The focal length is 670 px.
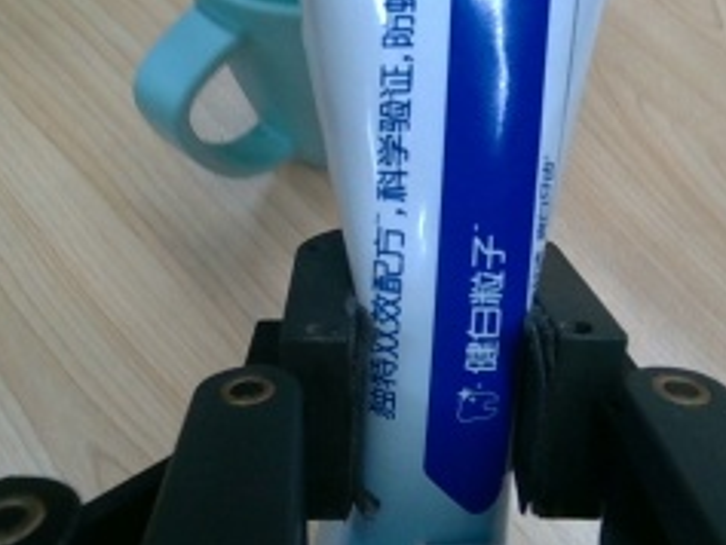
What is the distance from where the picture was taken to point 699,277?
0.234 metres

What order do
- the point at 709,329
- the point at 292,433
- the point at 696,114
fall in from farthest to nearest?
the point at 696,114
the point at 709,329
the point at 292,433

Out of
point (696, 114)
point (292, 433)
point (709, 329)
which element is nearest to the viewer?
point (292, 433)

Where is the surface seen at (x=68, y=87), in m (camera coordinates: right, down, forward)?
(-0.120, -0.076, 0.268)

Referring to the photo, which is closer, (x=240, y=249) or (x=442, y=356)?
(x=442, y=356)

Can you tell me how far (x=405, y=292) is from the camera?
78 mm

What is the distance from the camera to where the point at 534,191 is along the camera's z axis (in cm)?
7.4

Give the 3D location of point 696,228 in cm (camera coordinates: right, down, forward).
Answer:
(12.1, -1.6, 23.9)

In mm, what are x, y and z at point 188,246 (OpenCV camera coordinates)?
(-64, -10, 245)

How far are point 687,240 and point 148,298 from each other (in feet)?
0.639

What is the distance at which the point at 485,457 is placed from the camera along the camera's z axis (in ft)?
0.266

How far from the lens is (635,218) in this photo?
241mm

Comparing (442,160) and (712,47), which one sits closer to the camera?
(442,160)

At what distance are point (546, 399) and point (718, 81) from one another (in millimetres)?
236

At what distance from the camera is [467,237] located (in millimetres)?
75

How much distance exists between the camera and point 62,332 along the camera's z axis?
0.238 m

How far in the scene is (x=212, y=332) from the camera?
0.773 ft

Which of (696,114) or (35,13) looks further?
(35,13)

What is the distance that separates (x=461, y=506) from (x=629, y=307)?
6.70 inches

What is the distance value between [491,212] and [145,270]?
0.193 m

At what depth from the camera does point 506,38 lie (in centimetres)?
6.9

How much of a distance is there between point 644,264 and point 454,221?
7.26 inches
